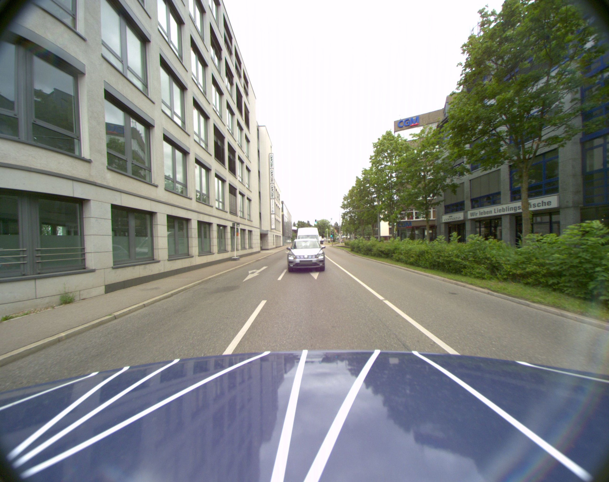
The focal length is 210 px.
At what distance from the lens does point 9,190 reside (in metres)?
4.68

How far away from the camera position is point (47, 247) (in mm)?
5399

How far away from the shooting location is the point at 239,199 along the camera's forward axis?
65.6ft

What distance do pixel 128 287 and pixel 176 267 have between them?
2.76 metres

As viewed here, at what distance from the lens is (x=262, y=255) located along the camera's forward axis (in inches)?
922

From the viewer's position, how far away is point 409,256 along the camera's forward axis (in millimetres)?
11448

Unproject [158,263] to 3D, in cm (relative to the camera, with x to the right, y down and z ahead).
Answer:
(-608, 81, 885)

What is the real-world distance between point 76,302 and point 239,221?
48.1 ft

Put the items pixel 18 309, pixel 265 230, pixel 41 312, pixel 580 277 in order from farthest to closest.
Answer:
1. pixel 265 230
2. pixel 41 312
3. pixel 18 309
4. pixel 580 277

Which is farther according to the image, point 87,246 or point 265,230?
point 265,230

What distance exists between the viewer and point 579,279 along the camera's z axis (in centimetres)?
432

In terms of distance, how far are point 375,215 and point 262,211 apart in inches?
714

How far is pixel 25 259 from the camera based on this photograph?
501cm

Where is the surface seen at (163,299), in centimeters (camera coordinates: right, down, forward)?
(-427, 166, 640)

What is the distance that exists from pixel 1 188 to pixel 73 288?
2616 mm

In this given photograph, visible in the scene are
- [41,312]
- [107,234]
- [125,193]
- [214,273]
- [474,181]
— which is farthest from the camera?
[474,181]

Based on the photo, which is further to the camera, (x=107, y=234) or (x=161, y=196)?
(x=161, y=196)

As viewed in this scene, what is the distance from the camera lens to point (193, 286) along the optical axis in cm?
806

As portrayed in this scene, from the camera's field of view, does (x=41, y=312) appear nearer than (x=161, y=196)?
Yes

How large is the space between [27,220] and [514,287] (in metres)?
12.5

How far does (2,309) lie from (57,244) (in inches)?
67.2

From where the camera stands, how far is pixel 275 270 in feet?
39.7

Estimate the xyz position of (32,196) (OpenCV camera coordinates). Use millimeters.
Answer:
(-6333, -1074, 4960)
